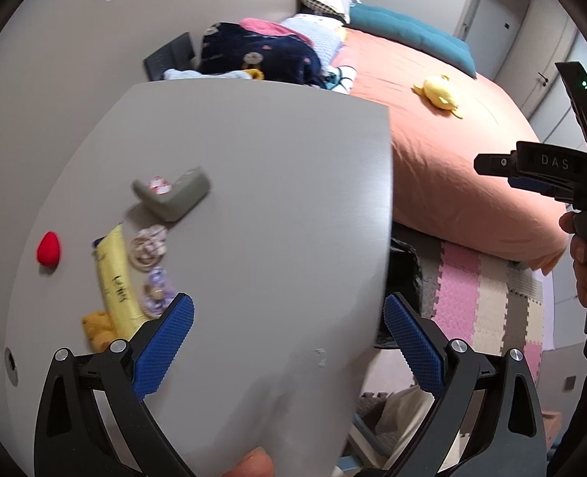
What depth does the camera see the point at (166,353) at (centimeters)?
~7.6 cm
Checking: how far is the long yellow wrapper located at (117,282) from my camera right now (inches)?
~6.3 in
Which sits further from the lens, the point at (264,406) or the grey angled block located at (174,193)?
the grey angled block located at (174,193)
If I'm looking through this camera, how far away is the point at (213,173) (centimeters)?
~23.7 cm
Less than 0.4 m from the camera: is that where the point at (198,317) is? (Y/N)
Y
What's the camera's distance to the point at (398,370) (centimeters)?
~81.8 cm
